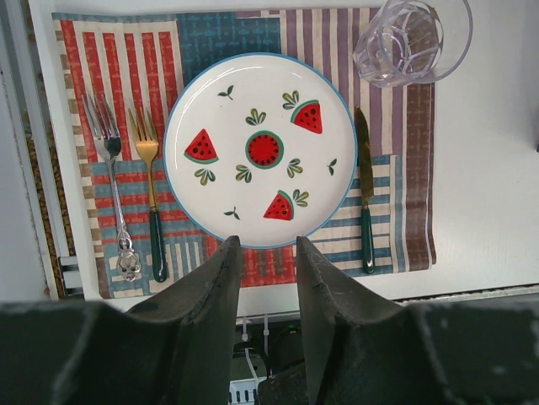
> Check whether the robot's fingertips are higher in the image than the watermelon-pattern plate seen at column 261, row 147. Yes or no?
no
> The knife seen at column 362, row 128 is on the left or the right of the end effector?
right
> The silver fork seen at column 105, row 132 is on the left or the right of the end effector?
left
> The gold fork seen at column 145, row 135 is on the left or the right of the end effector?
left
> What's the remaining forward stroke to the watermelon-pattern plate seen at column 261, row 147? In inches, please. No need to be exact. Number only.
8
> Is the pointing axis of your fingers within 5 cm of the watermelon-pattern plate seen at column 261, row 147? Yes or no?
no
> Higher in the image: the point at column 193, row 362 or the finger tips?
the finger tips
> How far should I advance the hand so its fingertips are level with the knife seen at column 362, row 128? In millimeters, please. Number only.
221
